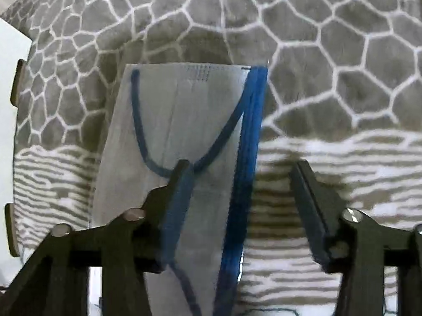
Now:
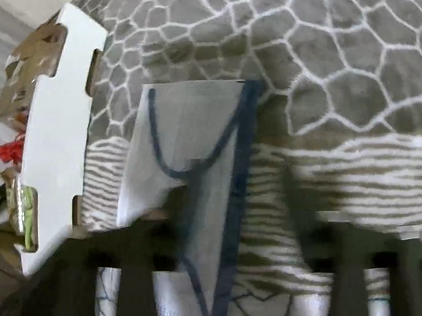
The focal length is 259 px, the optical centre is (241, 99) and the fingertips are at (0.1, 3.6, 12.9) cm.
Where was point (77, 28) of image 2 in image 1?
[2, 40]
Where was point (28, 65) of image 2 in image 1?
out of view
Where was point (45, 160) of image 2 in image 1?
out of view
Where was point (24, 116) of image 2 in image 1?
out of view
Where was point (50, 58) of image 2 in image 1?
out of view
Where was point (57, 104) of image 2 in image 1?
out of view
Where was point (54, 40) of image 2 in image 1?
out of view
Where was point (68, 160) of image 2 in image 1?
out of view
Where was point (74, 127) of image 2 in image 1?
[0, 137]
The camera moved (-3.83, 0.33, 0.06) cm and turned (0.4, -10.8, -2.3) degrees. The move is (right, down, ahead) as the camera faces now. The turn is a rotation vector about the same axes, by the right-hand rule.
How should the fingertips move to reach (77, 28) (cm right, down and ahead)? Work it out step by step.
Same point in image 1: (2, 40)
Lens distortion: too large to triangulate
Depth ≈ 20.8 cm
Right of the camera ≈ -15.9 cm
Down from the camera ≈ -6.9 cm
From the fingertips = (right, down, depth) − fingertips = (-15.9, -6.9, 20.8) − (0.1, 3.6, 12.9) = (-16.0, -10.5, 7.9) cm
Would the fingertips close on that exact spot? no
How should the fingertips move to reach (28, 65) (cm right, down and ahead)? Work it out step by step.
Same point in image 1: out of view, so can't triangulate
Depth ≈ 18.3 cm
Right of the camera ≈ -20.3 cm
Down from the camera ≈ -3.3 cm
From the fingertips = (right, down, depth) − fingertips = (-20.3, -3.3, 18.3) − (0.1, 3.6, 12.9) = (-20.4, -6.9, 5.4) cm
Would the fingertips close on that exact spot? no
